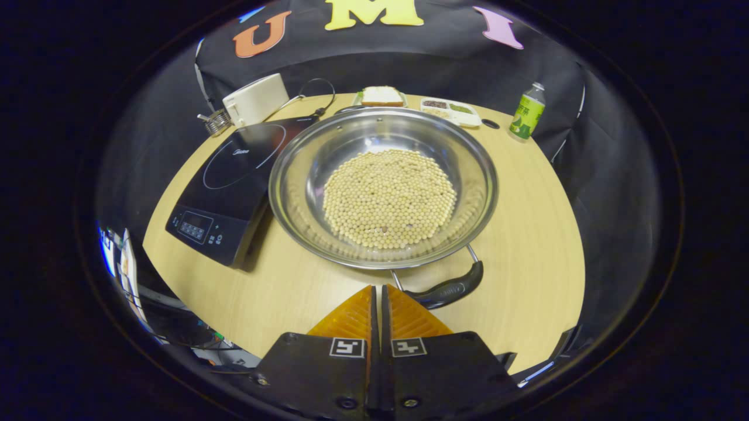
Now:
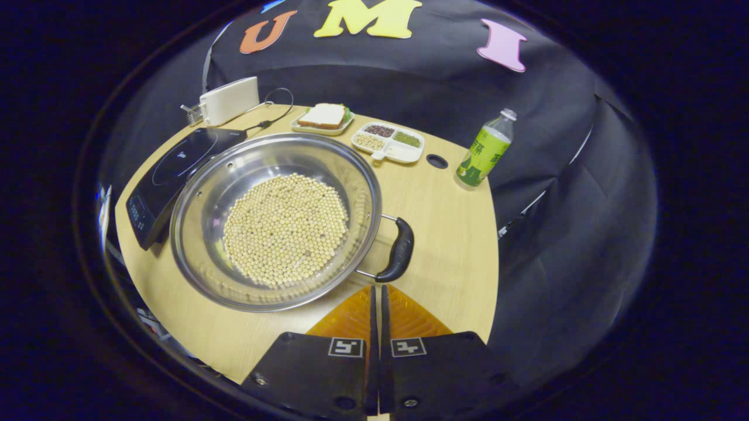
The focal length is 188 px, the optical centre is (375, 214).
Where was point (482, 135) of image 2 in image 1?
[525, 101]
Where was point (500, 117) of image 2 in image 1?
[533, 88]
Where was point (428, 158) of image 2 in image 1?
[483, 121]
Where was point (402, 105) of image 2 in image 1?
[434, 82]
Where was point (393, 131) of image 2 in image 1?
[445, 103]
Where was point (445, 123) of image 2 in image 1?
[473, 93]
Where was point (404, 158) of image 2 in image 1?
[471, 123]
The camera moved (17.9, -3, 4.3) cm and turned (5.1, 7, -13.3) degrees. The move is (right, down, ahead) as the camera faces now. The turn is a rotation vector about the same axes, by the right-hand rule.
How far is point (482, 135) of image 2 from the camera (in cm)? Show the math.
In image 1: (525, 101)
Lens distortion: too large to triangulate
Depth ≈ 26.9 cm
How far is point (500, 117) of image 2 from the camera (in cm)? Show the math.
In image 1: (533, 88)
Lens distortion: too large to triangulate
Depth ≈ 23.3 cm
